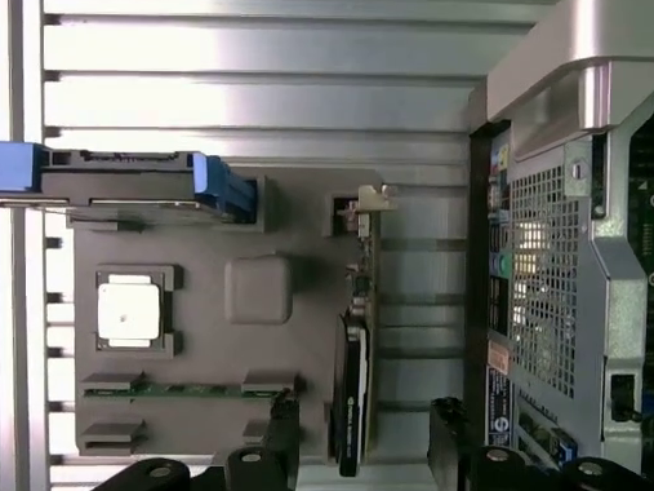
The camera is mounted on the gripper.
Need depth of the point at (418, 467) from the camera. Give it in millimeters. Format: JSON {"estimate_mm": 372}
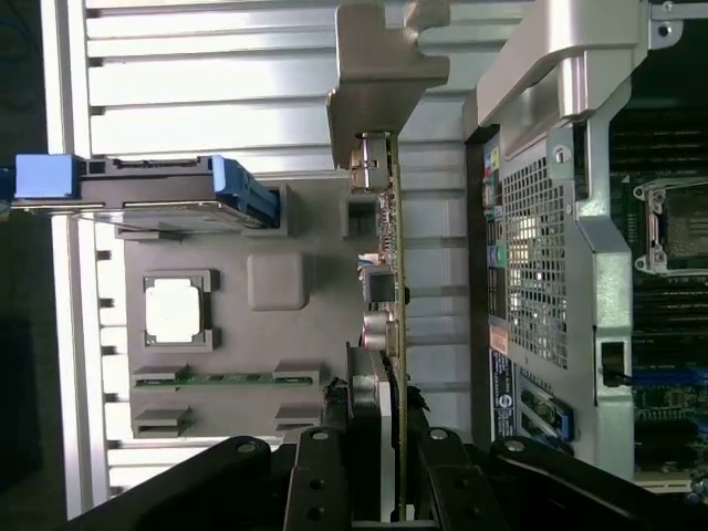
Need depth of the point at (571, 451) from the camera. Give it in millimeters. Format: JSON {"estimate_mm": 215}
